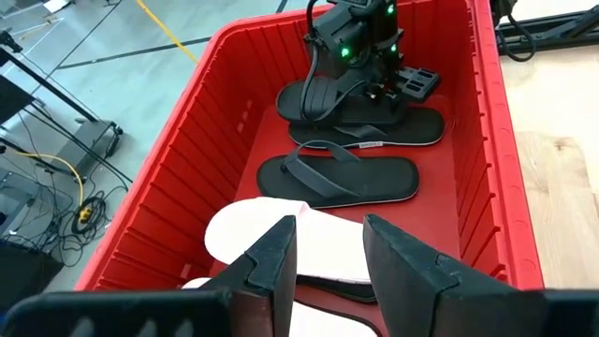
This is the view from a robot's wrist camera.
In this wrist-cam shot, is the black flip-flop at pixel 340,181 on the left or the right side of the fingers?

right

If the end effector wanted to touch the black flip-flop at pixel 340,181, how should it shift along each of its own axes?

55 millimetres right; 142 millimetres down; 398 millimetres forward

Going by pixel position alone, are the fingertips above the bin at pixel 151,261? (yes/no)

yes

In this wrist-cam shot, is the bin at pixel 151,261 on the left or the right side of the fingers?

left

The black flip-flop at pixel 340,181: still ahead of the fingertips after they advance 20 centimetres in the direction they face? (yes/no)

yes

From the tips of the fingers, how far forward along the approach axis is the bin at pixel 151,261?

254 millimetres

